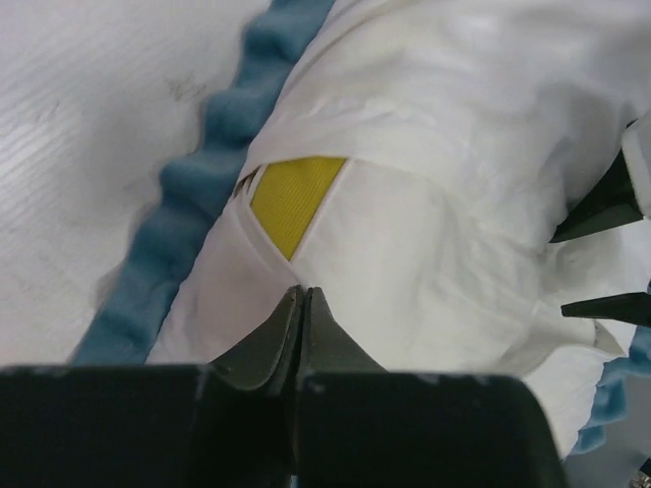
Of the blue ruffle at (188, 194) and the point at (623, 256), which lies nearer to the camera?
blue ruffle at (188, 194)
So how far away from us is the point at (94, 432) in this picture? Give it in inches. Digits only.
1.2
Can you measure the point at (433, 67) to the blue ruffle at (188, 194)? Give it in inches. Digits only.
5.6
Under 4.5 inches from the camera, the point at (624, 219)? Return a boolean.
False
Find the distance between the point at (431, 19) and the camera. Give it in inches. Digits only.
8.0
